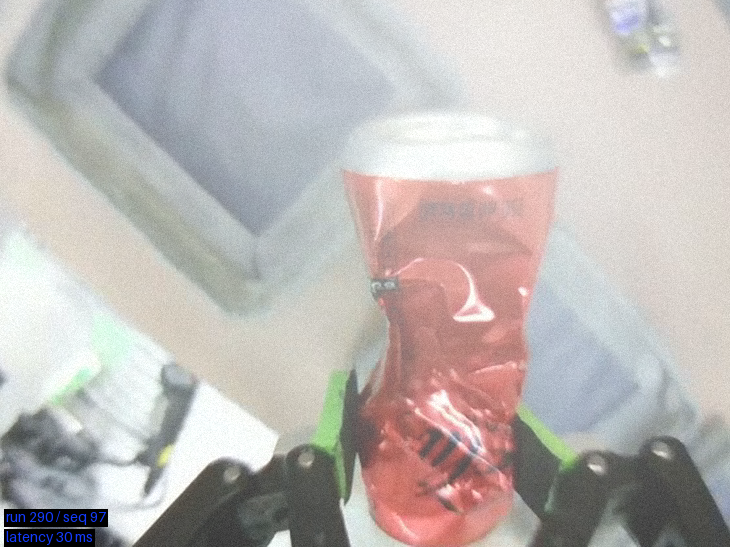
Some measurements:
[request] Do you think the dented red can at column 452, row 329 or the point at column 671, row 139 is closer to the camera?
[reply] The dented red can at column 452, row 329
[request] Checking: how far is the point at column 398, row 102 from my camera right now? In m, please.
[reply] 0.35 m
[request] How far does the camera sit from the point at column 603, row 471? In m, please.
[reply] 0.09 m
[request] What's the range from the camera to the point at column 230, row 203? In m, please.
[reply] 0.38 m
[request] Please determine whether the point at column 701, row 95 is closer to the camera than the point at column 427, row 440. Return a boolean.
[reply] False
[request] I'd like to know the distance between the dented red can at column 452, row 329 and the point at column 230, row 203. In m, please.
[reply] 0.31 m
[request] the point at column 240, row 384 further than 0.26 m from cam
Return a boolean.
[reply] True
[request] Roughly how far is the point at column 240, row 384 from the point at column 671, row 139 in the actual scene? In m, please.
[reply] 0.45 m
